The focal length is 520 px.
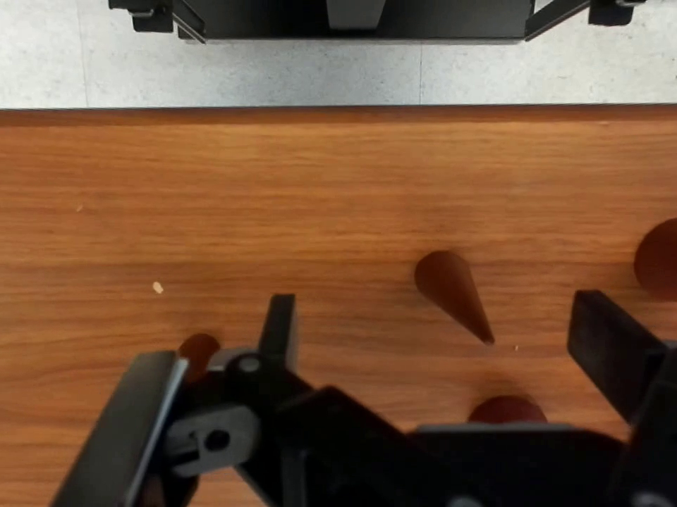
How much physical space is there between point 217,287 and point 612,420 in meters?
0.186

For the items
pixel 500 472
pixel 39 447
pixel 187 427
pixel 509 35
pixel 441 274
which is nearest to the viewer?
pixel 500 472

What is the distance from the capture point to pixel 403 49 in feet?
2.974

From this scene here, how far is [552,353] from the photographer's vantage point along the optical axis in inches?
8.84

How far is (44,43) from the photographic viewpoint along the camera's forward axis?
92.5 cm

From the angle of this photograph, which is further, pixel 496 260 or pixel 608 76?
pixel 608 76

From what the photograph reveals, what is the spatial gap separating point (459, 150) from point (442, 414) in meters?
0.118

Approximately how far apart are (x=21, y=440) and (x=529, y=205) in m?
0.252

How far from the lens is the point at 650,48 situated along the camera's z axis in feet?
2.939

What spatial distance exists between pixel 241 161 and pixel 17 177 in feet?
0.305

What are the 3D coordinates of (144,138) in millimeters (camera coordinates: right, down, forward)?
(-78, -47, 212)

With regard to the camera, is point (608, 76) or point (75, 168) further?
point (608, 76)

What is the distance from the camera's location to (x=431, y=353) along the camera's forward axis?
8.94 inches

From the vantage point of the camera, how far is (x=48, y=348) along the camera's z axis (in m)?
0.234

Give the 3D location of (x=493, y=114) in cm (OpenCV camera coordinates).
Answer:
(6.3, -5.6, 20.7)

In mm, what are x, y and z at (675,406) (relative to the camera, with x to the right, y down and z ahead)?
(61, 28, 93)

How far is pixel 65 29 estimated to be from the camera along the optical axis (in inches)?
36.23

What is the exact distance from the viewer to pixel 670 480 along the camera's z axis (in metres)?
0.073

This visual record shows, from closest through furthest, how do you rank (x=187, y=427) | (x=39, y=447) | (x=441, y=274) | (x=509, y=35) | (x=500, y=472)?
1. (x=500, y=472)
2. (x=187, y=427)
3. (x=441, y=274)
4. (x=39, y=447)
5. (x=509, y=35)

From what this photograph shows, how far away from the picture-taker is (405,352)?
0.228m

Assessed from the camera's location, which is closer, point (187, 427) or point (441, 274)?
point (187, 427)

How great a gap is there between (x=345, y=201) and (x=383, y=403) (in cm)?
9.3

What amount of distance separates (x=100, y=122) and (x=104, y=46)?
0.839 m
